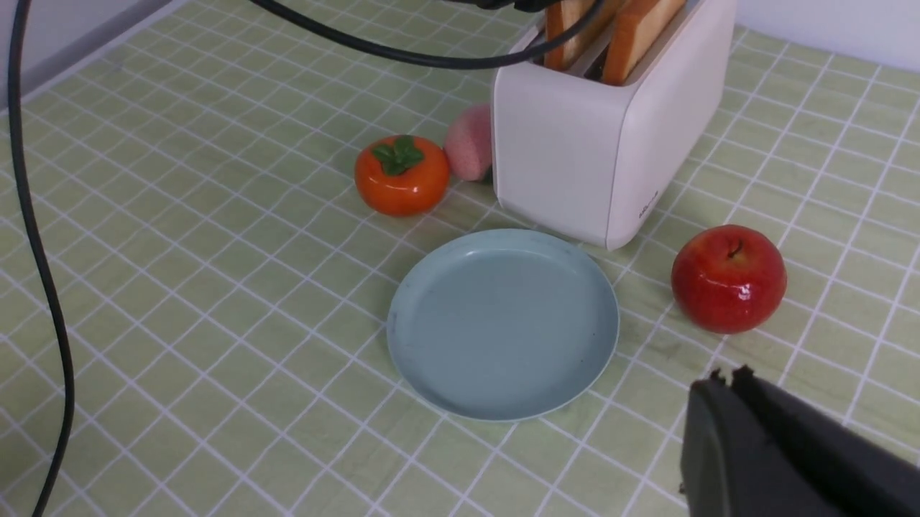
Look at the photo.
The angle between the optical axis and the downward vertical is 41°.
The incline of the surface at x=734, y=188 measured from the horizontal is 0°.
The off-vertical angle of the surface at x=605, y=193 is 0°.
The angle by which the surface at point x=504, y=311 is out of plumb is 88°.
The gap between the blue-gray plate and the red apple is 4.2 cm.
